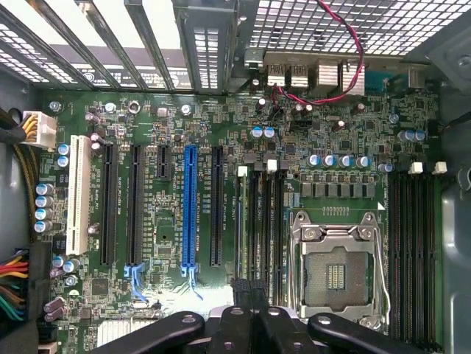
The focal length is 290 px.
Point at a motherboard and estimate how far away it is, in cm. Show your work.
Location: (199, 193)
Edges: (48, 222), (392, 221)
Size in the image = sqrt((392 - 48)^2 + (222 - 221)^2) = 344 px
Real size: about 27.3 cm
Depth = focal length * real size / size in the image = 290 * 27.3 / 344 = 23.0 cm
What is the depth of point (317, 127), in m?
0.236
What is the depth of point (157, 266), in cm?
22.3
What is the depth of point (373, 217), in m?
0.235
